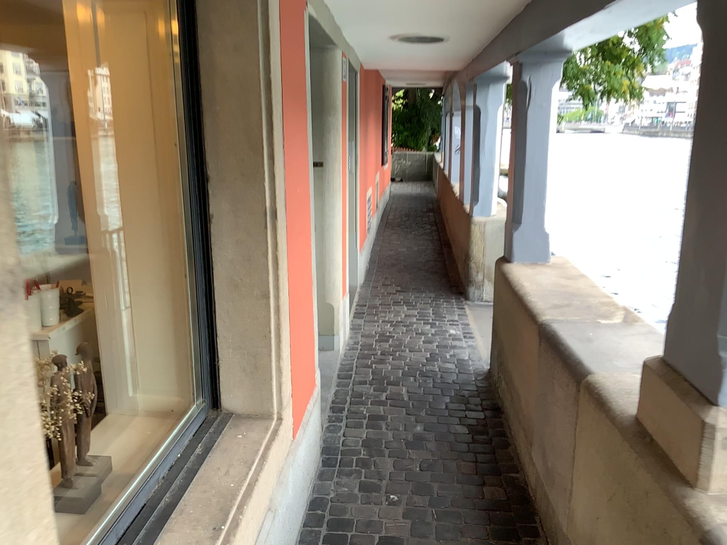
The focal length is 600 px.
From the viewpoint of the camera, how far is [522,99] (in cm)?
326

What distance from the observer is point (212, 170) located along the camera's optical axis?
1.86 meters

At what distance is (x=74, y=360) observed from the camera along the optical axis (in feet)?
5.38

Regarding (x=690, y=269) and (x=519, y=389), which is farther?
(x=519, y=389)

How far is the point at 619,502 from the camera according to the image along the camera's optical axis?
1573 mm

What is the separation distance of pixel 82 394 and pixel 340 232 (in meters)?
2.65

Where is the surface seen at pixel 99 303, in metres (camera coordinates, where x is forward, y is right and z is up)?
(2.20, -0.94, -0.11)

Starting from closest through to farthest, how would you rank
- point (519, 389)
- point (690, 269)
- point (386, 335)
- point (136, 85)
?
point (690, 269) → point (136, 85) → point (519, 389) → point (386, 335)

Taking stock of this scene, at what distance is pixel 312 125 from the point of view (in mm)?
3119

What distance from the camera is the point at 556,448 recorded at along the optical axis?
213 cm

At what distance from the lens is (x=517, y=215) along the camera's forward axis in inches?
135

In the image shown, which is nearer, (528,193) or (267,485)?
(267,485)

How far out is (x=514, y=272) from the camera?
326cm

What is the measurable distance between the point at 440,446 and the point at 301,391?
2.93 ft

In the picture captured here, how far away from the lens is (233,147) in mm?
1844

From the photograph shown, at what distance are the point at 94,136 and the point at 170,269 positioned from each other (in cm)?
49

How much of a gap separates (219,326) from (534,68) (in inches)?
86.5

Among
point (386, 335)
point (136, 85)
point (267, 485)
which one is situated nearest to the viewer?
point (267, 485)

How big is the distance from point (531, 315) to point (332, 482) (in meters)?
1.12

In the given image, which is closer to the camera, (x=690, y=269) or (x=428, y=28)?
(x=690, y=269)

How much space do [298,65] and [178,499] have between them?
1.50m

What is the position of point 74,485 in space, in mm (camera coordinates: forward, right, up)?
(1637, -769, -577)

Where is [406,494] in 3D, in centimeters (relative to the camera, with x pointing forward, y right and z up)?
(252, 20, -92)
